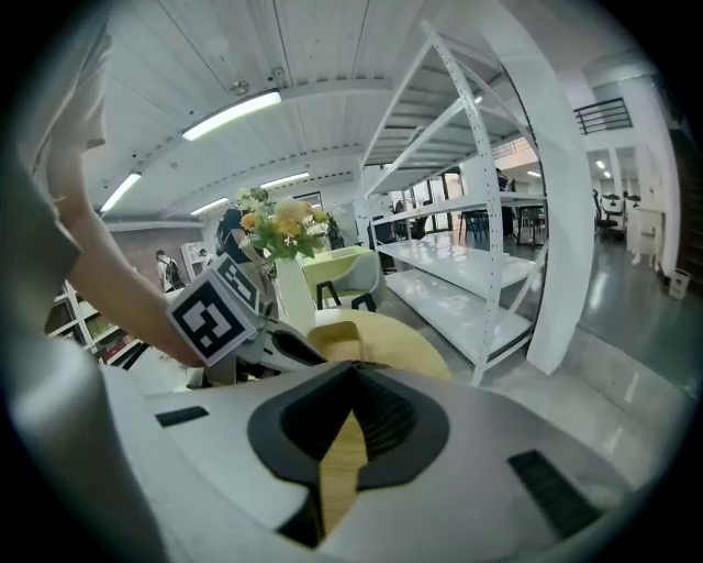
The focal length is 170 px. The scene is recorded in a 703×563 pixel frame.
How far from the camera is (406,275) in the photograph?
2.41 metres

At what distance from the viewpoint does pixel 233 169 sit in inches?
107.84

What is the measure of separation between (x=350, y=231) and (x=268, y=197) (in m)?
4.87

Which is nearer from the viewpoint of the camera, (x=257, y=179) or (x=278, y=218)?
(x=278, y=218)

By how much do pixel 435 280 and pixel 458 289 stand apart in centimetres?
39.1

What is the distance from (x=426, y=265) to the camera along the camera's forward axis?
1.15 meters

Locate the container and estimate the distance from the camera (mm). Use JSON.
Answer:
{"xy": [336, 337], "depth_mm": 364}

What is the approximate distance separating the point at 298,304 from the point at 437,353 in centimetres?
32.2

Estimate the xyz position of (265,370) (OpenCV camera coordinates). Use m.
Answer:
(-0.093, 0.100, 0.150)

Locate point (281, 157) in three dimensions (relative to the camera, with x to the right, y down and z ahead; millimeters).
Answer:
(-1529, -2557, 2974)

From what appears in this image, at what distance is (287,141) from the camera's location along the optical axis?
2446mm

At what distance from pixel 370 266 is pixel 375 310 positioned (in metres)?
0.32

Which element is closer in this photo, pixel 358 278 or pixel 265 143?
pixel 358 278

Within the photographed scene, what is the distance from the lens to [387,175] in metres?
1.40

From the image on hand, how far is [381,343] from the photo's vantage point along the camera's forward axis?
0.34 metres

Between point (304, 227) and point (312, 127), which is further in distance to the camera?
point (312, 127)

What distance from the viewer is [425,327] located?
4.689ft

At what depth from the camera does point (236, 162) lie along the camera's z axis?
2.51 meters
